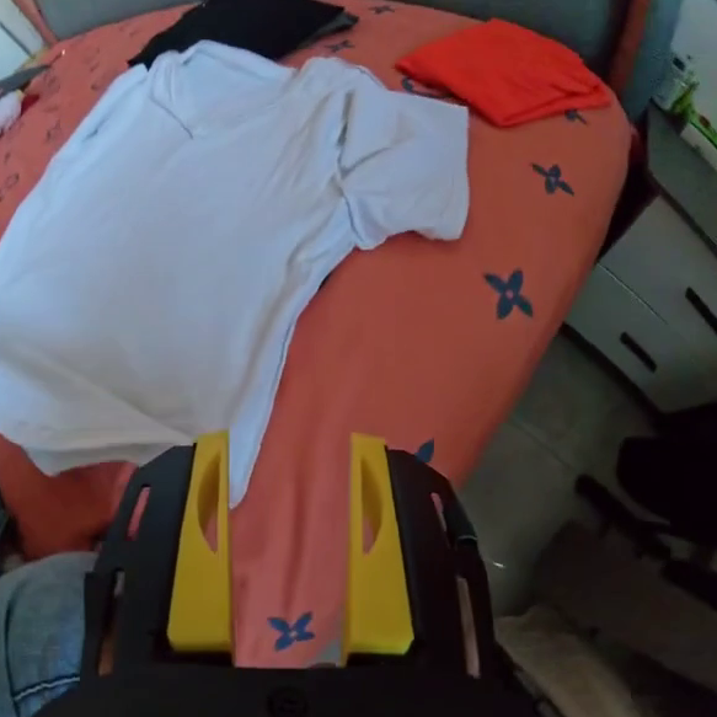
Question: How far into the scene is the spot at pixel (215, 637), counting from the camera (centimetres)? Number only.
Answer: 4.5

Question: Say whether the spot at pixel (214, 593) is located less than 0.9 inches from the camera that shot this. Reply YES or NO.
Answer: NO

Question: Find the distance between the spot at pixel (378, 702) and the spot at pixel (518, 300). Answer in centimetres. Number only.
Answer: 35.3

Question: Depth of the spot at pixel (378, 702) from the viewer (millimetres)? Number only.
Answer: 36

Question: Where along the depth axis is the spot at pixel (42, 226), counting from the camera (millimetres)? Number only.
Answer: 390

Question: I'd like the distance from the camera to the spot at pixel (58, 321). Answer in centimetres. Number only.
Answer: 33.3

